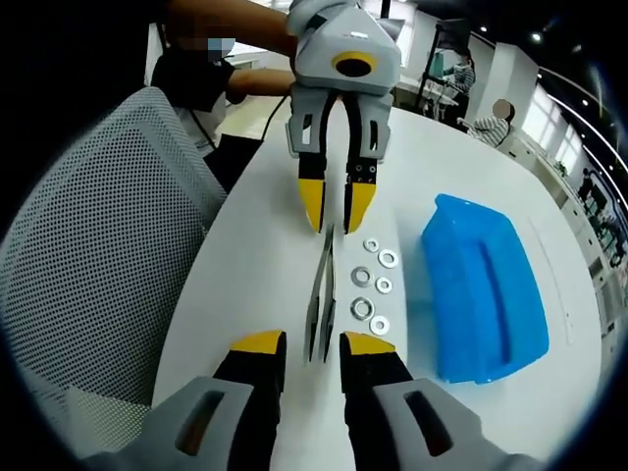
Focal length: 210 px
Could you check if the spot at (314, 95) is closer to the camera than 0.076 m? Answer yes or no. no
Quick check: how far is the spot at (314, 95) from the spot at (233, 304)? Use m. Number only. 0.179
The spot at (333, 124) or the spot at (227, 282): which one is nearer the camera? spot at (227, 282)
